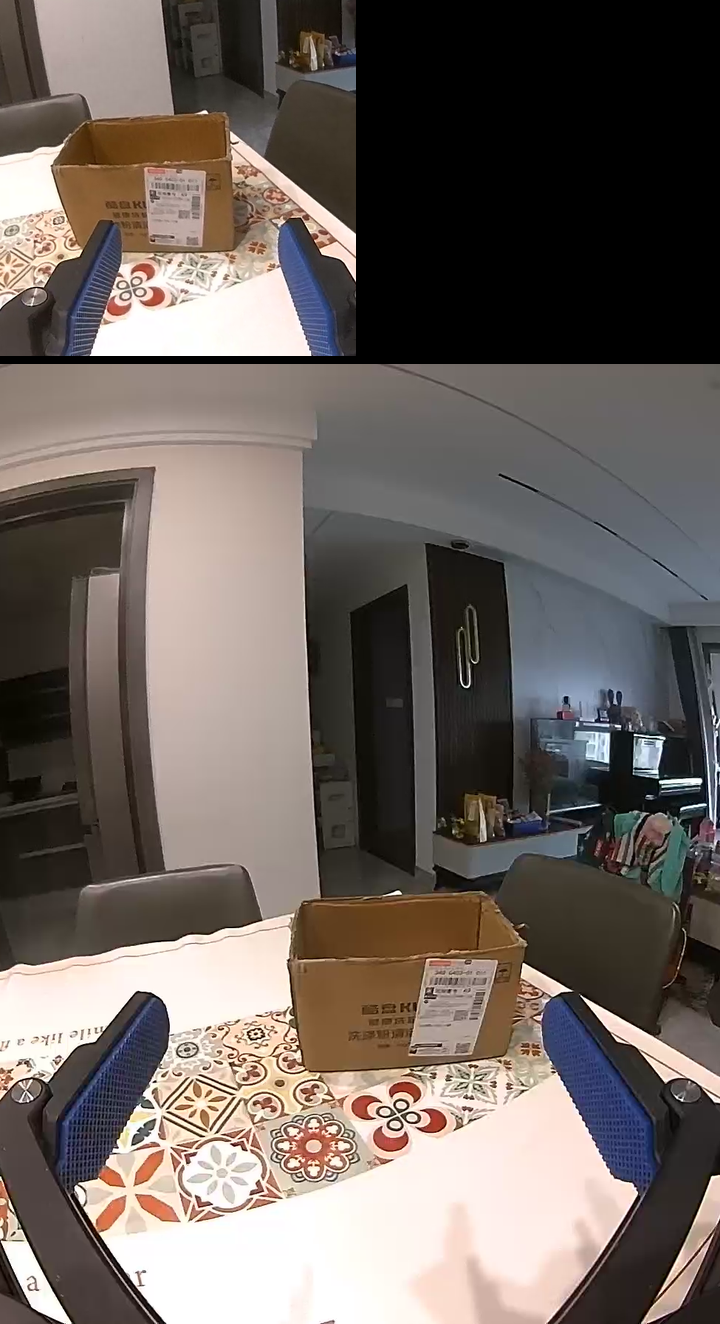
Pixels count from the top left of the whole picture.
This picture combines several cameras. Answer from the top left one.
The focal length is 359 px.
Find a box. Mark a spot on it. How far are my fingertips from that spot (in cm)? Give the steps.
Where the fingertips would meet: pixel (201, 231), depth: about 12.9 cm
Box: pixel (107, 191), depth: about 44.6 cm
Ahead = object depth - fingertip depth = 44.6 - 12.9 = 31.7 cm
Right of the fingertips: about -11.8 cm
Down from the fingertips: about 4.0 cm
Total distance = sqrt(ahead^2 + right^2 + down^2) = sqrt(31.7^2 + (-11.8)^2 + 4.0^2) = 34.1 cm
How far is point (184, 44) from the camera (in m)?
3.988
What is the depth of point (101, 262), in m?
0.098
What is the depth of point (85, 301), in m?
0.081
